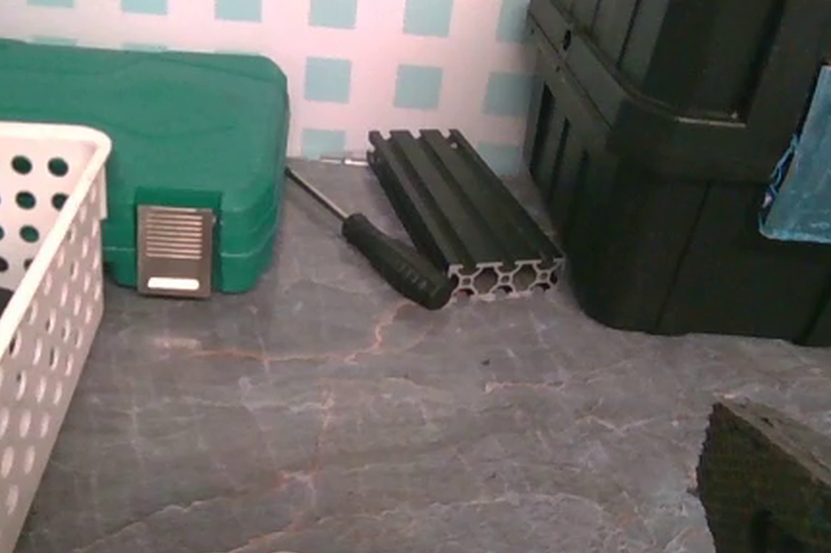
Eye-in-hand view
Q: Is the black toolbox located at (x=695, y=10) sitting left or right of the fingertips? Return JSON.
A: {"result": "right"}
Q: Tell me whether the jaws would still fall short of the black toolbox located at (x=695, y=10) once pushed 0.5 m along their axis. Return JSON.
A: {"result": false}
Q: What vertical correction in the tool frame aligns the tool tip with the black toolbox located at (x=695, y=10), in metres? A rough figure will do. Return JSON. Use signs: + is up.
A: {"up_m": 0.02}
